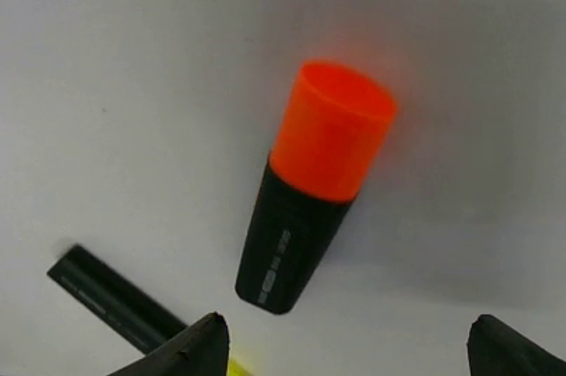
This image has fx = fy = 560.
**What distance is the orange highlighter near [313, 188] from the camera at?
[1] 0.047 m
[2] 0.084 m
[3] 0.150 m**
[3]

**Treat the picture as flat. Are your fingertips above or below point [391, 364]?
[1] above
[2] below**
[1]

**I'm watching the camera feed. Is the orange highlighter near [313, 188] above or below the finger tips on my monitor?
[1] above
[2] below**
[1]

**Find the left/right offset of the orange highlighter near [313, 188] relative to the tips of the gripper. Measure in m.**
0.009 m to the left

